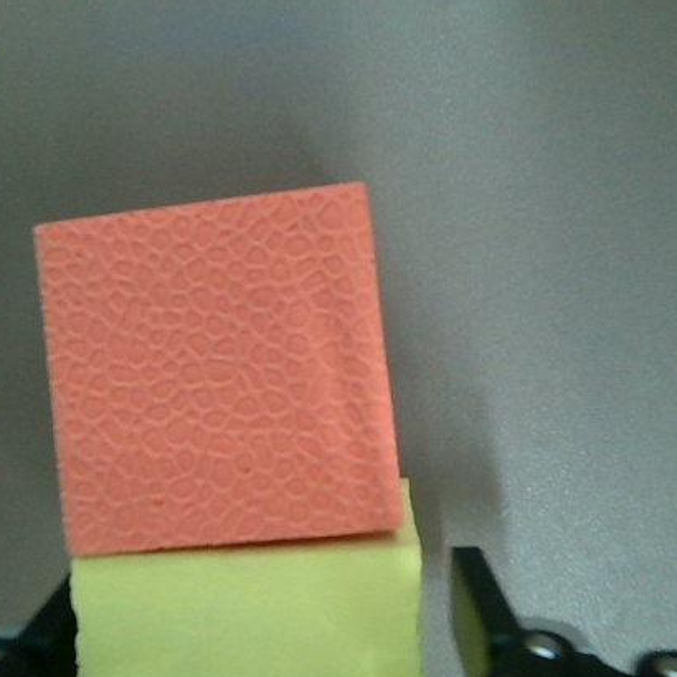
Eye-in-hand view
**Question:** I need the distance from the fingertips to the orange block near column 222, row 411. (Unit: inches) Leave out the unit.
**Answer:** 2.9

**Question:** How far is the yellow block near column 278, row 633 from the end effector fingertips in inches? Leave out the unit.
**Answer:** 2.3

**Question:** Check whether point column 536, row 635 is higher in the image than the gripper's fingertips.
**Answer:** no

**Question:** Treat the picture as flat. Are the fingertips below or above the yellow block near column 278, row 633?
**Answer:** above

